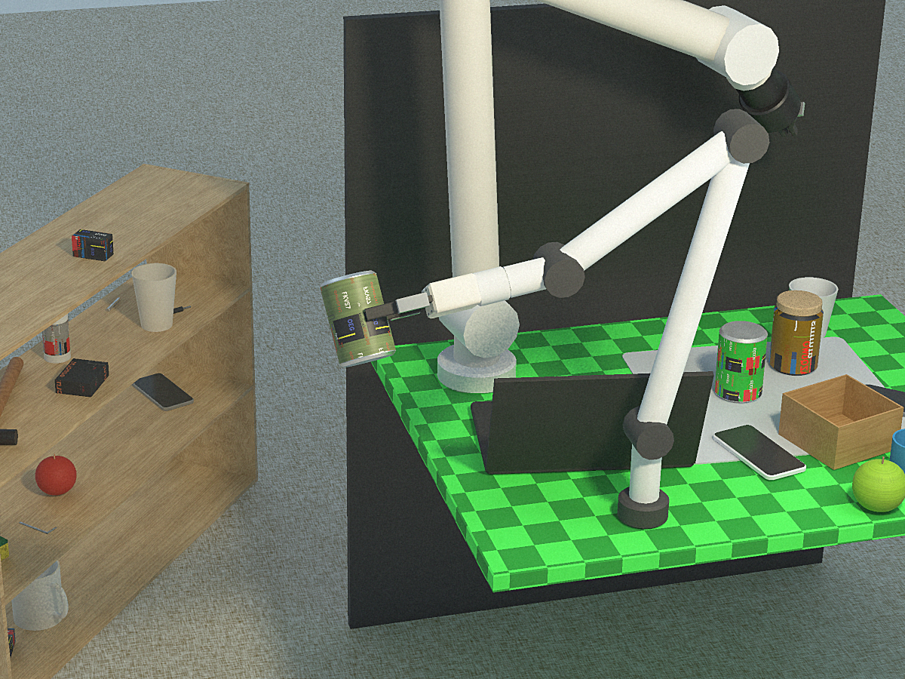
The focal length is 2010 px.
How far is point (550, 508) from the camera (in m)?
2.824
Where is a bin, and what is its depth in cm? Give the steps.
Location: (840, 410)
Opposite edges: (788, 391), (889, 450)
Size in the image = sqrt((889 - 788)^2 + (450 - 391)^2) = 117 px
Real size: about 17.2 cm
Depth = focal length * real size / size in the image = 2010 * 17.2 / 117 = 295.5 cm
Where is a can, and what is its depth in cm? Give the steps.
Location: (740, 361)
Opposite edges: (736, 402), (744, 322)
Size in the image = sqrt((744 - 736)^2 + (402 - 322)^2) = 80 px
Real size: about 12.4 cm
Depth = focal length * real size / size in the image = 2010 * 12.4 / 80 = 311.6 cm
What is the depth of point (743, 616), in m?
3.712
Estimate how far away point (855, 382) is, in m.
3.039
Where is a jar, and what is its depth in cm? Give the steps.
Location: (796, 333)
Opposite edges: (792, 375), (800, 290)
Size in the image = sqrt((800 - 792)^2 + (375 - 290)^2) = 85 px
Real size: about 13.5 cm
Depth = focal length * real size / size in the image = 2010 * 13.5 / 85 = 319.2 cm
